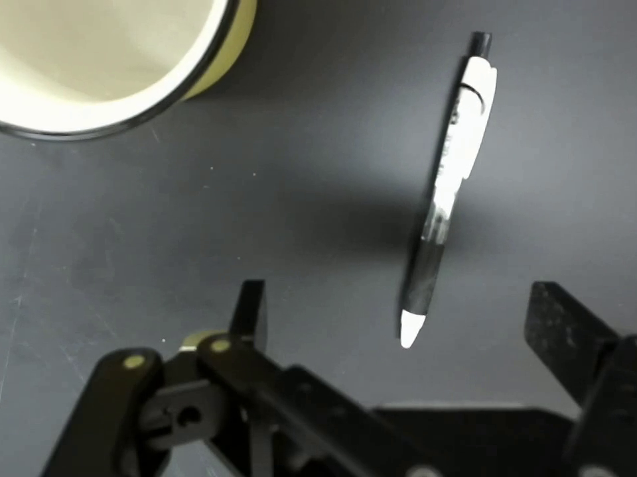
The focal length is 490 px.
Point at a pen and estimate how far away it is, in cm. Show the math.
Pixel: (447, 189)
Endpoints: (400, 343), (490, 43)
Span in pixels = √((490 − 400)² + (343 − 43)²) = 313 px
True span ≈ 14.1 cm
Depth = focal length × true span / span in pixels = 490 × 14.1 / 313 = 22.1 cm
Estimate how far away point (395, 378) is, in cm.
25.1
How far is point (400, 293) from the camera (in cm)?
23.6
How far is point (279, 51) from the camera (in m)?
0.20
